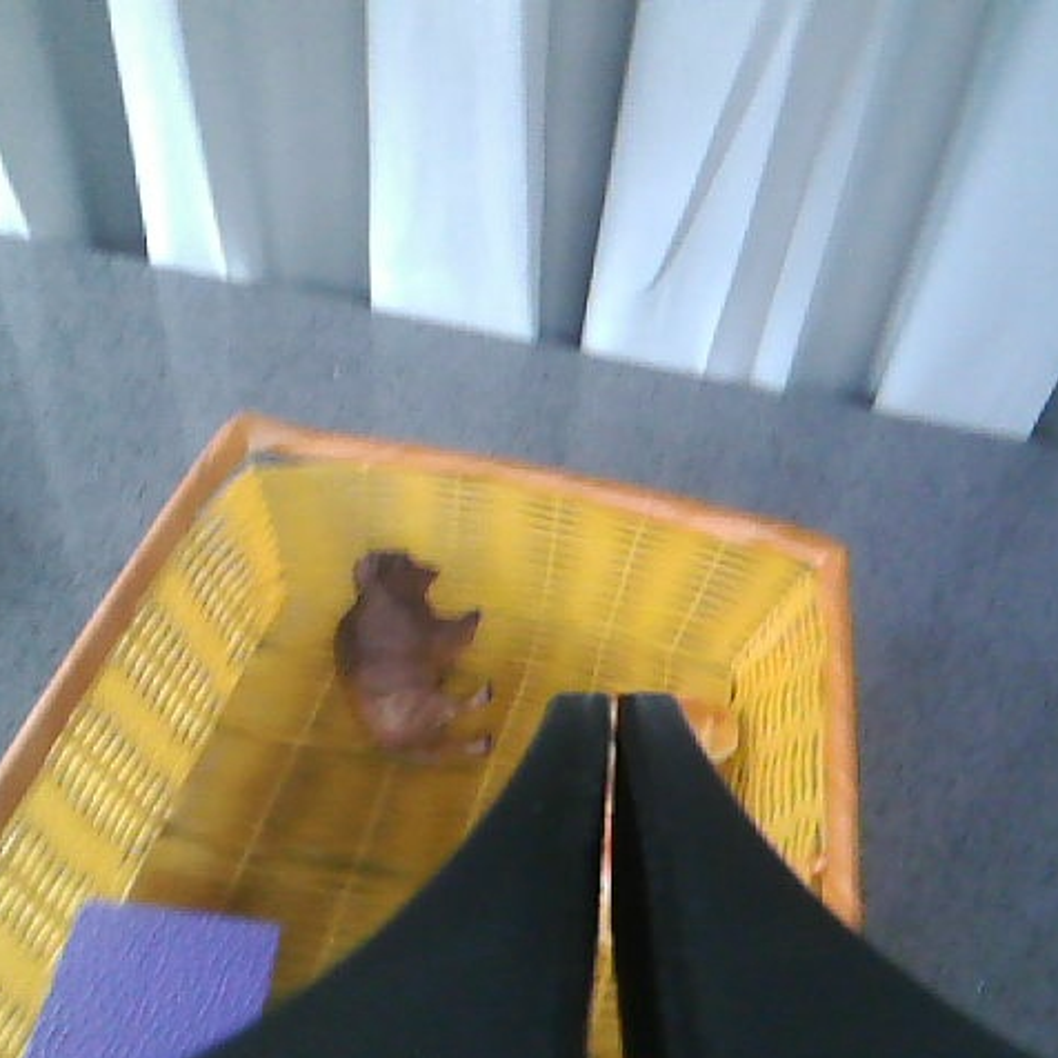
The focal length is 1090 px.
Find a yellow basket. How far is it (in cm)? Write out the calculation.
Pixel: (190, 767)
Endpoints: (2, 759), (848, 620)
Apparent span = √((848 − 2)² + (759 − 620)²) = 857 px
Real span ≈ 31.9 cm
Distance = focal length × real span / apparent span = 1090 × 31.9 / 857 = 40.6 cm
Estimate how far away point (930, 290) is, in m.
0.602
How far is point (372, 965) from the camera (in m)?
0.065
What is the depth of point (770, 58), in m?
0.513
